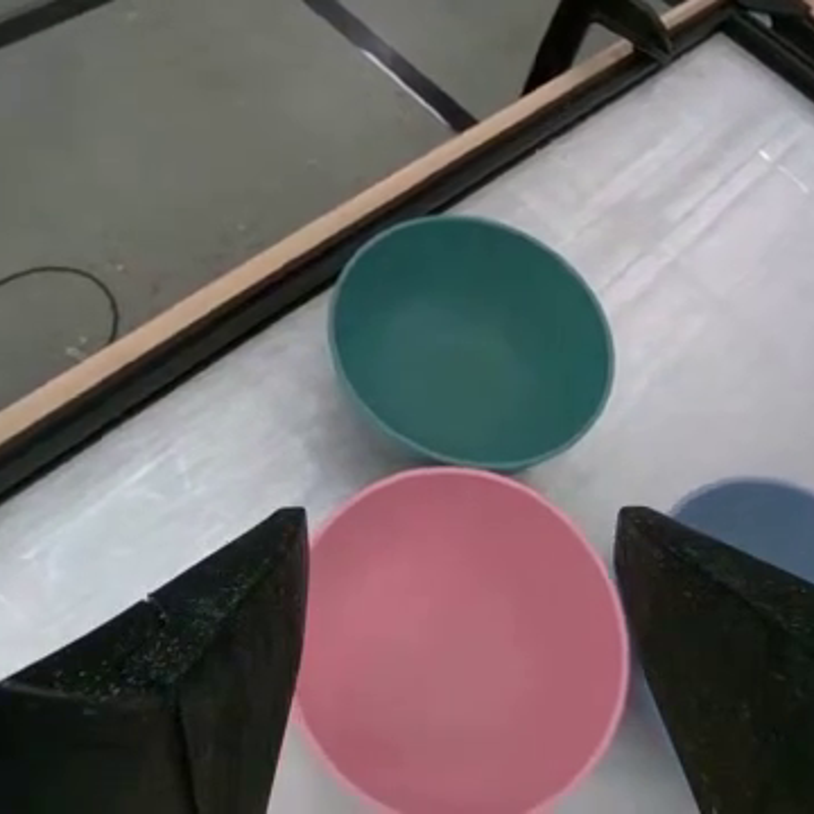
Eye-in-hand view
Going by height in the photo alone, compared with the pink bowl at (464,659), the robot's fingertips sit higher.
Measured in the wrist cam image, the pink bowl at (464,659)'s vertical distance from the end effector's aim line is 7 inches down.
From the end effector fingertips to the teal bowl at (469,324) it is 13 inches.
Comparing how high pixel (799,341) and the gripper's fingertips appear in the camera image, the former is higher.
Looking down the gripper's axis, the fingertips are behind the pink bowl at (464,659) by 8 inches.
